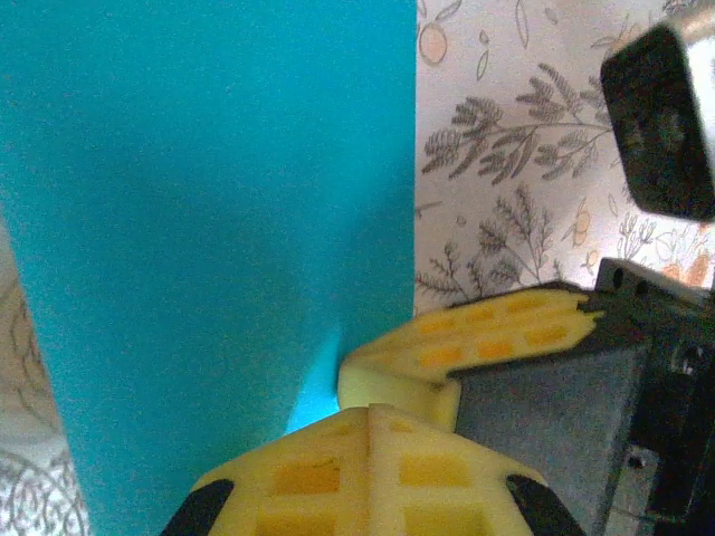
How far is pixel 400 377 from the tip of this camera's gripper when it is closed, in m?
0.013

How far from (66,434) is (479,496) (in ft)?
0.255

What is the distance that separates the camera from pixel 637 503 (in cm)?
9.2

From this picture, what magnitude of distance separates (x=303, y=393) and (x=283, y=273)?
34 millimetres

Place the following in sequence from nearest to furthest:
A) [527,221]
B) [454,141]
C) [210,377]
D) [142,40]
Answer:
1. [142,40]
2. [210,377]
3. [454,141]
4. [527,221]

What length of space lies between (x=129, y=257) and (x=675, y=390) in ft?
0.366

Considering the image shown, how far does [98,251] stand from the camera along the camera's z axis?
0.254 ft

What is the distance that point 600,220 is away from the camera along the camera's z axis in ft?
0.580

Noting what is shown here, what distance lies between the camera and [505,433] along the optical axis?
86mm

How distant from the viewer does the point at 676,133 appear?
0.090 metres

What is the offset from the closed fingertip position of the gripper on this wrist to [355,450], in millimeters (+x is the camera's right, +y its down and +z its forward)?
(-3, -4, -22)

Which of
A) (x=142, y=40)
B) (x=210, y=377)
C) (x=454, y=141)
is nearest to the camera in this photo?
(x=142, y=40)

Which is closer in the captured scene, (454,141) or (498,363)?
(498,363)

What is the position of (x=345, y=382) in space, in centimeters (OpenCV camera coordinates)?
(-0.4, 3.0, 11.3)

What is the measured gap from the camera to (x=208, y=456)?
0.102m

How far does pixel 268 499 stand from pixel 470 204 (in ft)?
0.327

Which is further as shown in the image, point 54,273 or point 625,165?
point 625,165

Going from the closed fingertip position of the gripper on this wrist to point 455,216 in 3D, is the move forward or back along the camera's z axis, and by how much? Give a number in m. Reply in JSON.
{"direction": "forward", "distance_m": 0.035}

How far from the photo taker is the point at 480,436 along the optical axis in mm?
87

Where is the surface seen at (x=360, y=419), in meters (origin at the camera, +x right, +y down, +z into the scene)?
(0.000, 0.029, 0.084)

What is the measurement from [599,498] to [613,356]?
3.0 centimetres

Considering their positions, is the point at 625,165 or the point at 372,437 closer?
the point at 372,437

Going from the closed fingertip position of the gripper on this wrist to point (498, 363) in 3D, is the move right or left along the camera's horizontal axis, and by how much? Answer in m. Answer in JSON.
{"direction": "right", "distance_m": 0.026}

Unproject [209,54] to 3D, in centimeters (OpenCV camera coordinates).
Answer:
(-2.8, -3.9, 7.9)

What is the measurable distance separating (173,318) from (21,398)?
0.029m

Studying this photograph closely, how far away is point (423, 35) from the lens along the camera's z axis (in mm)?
107

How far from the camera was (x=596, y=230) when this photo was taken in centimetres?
17.7
